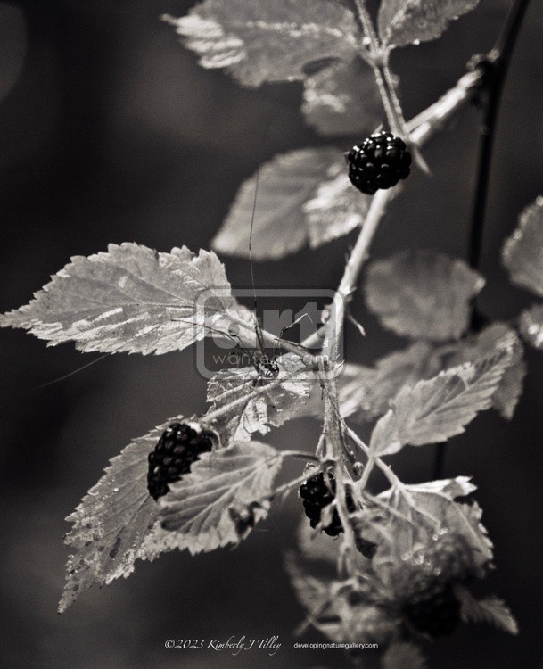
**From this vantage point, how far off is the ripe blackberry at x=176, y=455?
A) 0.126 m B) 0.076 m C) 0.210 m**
C

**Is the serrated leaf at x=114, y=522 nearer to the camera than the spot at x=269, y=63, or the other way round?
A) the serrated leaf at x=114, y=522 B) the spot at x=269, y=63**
A

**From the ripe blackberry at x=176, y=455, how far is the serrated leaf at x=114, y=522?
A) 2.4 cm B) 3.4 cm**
A

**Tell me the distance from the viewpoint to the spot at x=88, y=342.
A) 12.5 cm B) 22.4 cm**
B

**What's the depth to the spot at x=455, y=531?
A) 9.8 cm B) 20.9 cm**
B

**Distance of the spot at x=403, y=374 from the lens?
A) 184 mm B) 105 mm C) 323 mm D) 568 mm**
C

